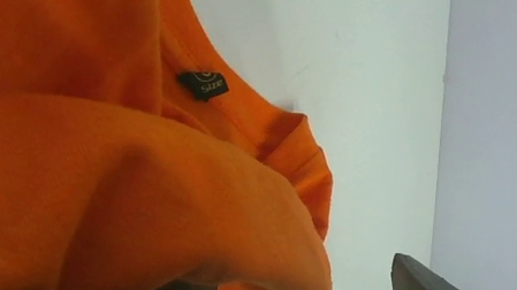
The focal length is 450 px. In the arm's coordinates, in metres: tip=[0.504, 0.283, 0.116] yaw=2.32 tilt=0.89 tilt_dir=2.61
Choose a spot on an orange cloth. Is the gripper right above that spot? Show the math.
Orange cloth: pixel (97, 187)
Spot straight below the gripper: (303, 266)
Error right in the picture ≈ -0.047 m
Error up in the picture ≈ 0.046 m
Picture right, in the arm's axes = (cos(yaw), sin(yaw)) = (cos(2.32), sin(2.32)) = (-0.681, 0.732)
Picture up, in the arm's axes = (-sin(yaw), cos(yaw)) = (-0.732, -0.681)
Move = error right × picture right + error up × picture up = -0.047 × (-0.681, 0.732) + 0.046 × (-0.732, -0.681) = (-0.002, -0.066) m
Goal = tip + move = (0.504, 0.283) + (-0.002, -0.066) = (0.502, 0.217) m
Length of the move = √((-0.002)² + (-0.066)²) = 0.066 m
Lined up (within 0.02 m)? 0.066 ≥ 0.02, so no
